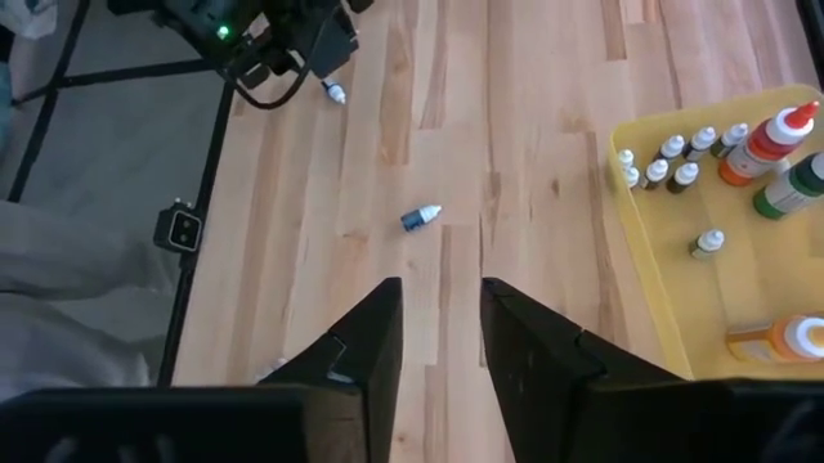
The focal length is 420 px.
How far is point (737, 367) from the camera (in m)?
0.381
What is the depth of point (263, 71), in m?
0.462
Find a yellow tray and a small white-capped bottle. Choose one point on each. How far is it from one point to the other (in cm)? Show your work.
Yellow tray: pixel (751, 287), depth ≈ 39.9 cm
Small white-capped bottle: pixel (702, 140), depth ≈ 41.7 cm
Gap in the image plane ≈ 14.9 cm
Depth gap = 41.7 - 39.9 = 1.8 cm
Straight-line distance = sqrt(gap in the image plane^2 + depth gap^2) = sqrt(14.9^2 + 1.8^2) = 15.0 cm
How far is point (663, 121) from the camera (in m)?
0.410
